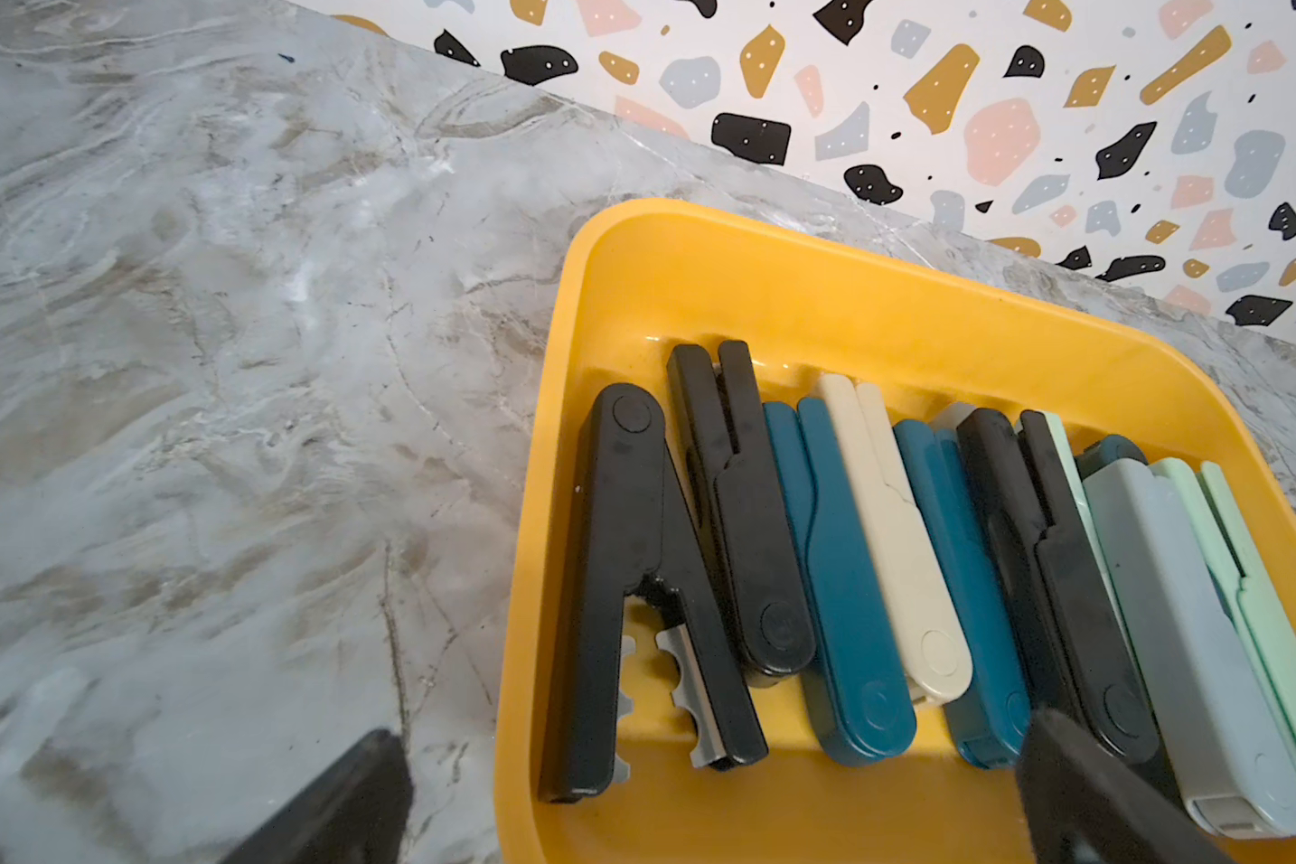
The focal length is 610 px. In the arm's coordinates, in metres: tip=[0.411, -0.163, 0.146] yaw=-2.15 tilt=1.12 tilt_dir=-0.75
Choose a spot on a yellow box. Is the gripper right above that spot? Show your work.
Yellow box: at (787, 843)
Spot straight below the gripper: (571, 819)
Error right in the picture ≈ 0.075 m
Error up in the picture ≈ -0.005 m
Picture right, in the arm's axes = (cos(yaw), sin(yaw)) = (cos(-2.15), sin(-2.15)) = (-0.547, -0.837)
Picture up, in the arm's axes = (-sin(yaw), cos(yaw)) = (0.837, -0.547)
Move = error right × picture right + error up × picture up = 0.075 × (-0.547, -0.837) + (-0.005) × (0.837, -0.547) = (-0.045, -0.060) m
Goal = tip + move = (0.411, -0.163) + (-0.045, -0.060) = (0.366, -0.223) m
Distance to move = √((-0.045)² + (-0.060)²) = 0.075 m
Lined up (within 0.02 m)? 0.075 ≥ 0.02, so no
